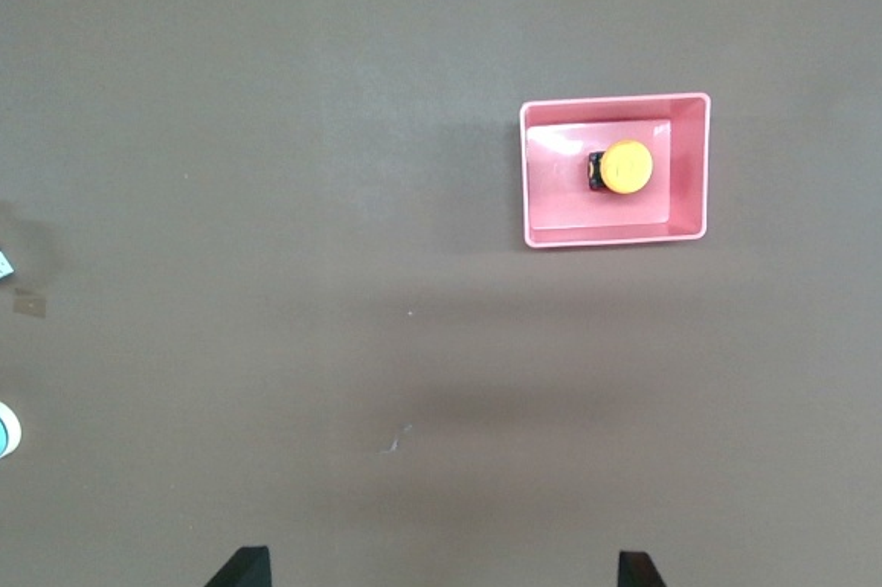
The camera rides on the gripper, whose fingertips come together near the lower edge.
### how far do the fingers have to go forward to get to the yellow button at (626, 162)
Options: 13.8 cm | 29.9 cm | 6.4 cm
29.9 cm

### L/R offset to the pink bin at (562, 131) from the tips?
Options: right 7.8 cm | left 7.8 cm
right 7.8 cm

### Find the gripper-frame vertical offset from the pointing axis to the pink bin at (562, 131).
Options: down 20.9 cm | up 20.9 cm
up 20.9 cm

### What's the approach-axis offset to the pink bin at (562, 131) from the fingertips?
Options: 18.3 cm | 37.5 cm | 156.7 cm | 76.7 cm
37.5 cm

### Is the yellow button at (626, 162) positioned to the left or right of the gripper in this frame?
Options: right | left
right

